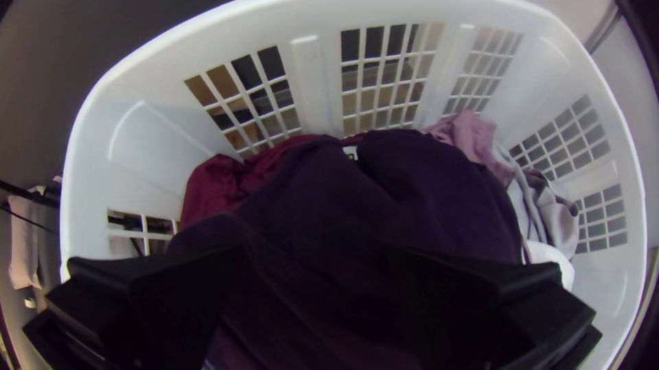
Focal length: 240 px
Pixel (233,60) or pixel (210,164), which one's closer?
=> Pixel (233,60)
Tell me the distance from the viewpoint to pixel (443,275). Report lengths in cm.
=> 6.3 centimeters
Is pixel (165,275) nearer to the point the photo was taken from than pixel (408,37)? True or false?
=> True
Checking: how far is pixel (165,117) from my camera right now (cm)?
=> 17.3 centimeters
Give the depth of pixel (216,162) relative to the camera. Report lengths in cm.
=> 23.4 centimeters
